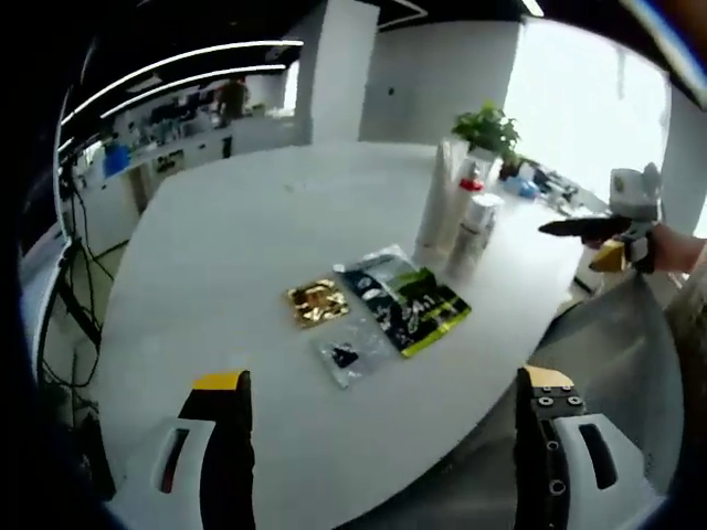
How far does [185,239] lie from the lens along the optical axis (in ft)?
1.082

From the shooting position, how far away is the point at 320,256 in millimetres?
332

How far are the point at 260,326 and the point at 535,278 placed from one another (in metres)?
0.441

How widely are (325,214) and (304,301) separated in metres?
0.222

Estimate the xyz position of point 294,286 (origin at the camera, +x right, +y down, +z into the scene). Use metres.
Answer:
(-0.102, 0.019, 0.282)

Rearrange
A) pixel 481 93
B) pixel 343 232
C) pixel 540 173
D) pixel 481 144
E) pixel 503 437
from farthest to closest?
pixel 481 93 → pixel 540 173 → pixel 481 144 → pixel 343 232 → pixel 503 437

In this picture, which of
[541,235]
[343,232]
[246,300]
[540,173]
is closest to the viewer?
[246,300]

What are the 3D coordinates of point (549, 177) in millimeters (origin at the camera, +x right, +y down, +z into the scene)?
(1066, -577, 1054)

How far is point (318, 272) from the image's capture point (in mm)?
307

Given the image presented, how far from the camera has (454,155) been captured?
254 mm

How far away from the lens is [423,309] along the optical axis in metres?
0.272

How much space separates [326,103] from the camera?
2.081 meters

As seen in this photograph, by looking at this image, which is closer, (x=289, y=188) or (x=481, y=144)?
(x=289, y=188)

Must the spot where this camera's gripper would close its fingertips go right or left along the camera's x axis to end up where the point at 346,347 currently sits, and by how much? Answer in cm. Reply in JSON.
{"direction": "left", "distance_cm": 2.7}

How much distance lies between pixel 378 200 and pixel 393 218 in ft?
0.286

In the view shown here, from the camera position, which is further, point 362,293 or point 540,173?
point 540,173

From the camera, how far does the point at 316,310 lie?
0.842ft

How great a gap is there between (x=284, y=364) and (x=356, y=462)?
11.3 cm

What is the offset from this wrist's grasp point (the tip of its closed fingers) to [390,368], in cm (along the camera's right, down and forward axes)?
(1.7, 4.3, 8.9)

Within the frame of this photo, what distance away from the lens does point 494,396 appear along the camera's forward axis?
0.193 meters

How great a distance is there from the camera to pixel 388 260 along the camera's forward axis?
0.339 meters

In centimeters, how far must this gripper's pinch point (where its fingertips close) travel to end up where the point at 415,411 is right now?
10.2

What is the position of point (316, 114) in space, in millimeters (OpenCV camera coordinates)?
(-653, -1738, 2108)

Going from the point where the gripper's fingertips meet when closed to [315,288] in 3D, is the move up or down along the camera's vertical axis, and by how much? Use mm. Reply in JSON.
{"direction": "up", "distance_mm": 29}

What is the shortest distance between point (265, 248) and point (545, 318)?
1.454 ft

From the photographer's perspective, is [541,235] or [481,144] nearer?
[541,235]

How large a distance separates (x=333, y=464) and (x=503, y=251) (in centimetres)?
44.3
